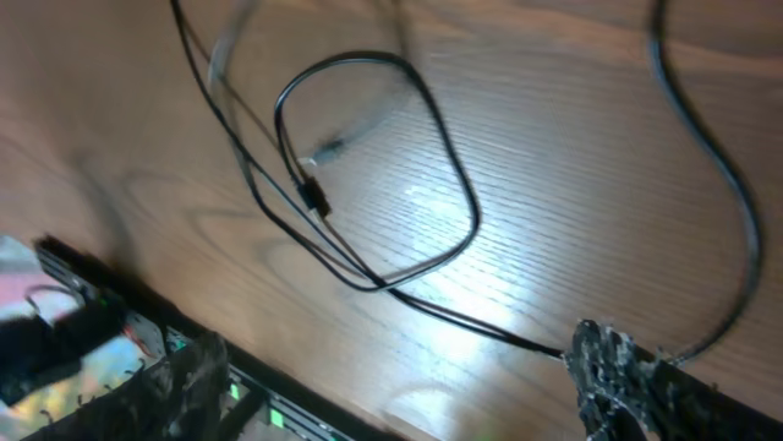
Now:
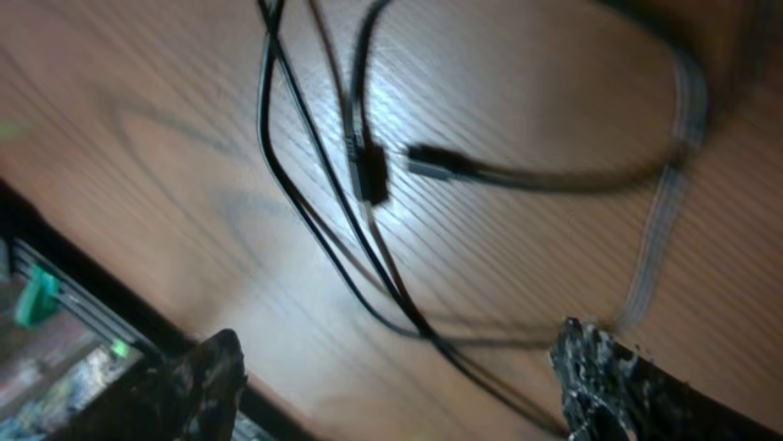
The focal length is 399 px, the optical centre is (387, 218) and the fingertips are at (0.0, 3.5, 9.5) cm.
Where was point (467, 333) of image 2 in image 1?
[404, 276]
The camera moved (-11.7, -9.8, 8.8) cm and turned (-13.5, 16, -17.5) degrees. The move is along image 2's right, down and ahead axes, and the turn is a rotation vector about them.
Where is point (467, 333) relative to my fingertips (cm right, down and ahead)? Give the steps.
Same point in image 1: (404, 276)
Lens distortion: small
With the camera's turn undone = (404, 276) rotated by (13.5, -16, 17.5) degrees = (288, 168)
Parallax in x = 288 - 467 = -179 px
Pixels from centre = 288 - 387 = -99 px
Depth = (focal length × move right - pixels from centre × move ahead) / parallax = (399 × (-11.7) - (-99) × 8.8) / (-179) = (-4668.3 - (-871.2)) / (-179) = -3797.1 / (-179) = 21.2 cm
Right of the camera = (x - centre x) × depth / focal length = (467 - 387) × 21.2 / 399 = 4.3 cm
Down from the camera = (y - centre y) × depth / focal length = (333 - 218) × 21.2 / 399 = 6.1 cm
Offset = (right, down, depth) - fingertips = (4.3, 6.1, 21.2) - (0.0, 3.5, 9.5) = (4.3, 2.6, 11.7) cm
Would closing now pinch that exact spot? no
